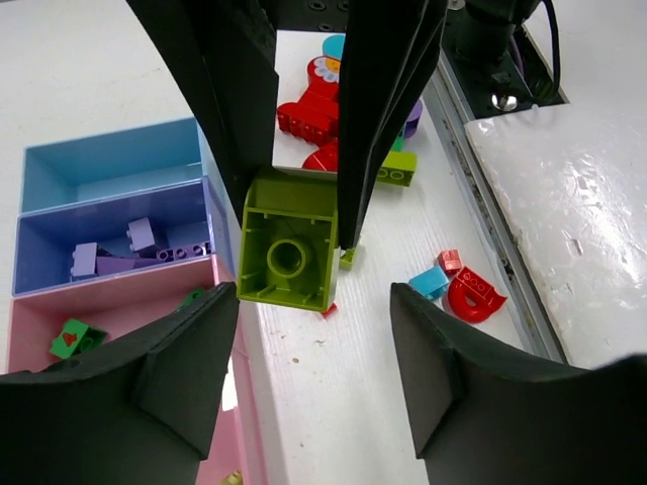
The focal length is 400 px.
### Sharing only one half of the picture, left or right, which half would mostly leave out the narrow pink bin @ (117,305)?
right

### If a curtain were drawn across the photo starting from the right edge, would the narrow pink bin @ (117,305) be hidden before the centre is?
no

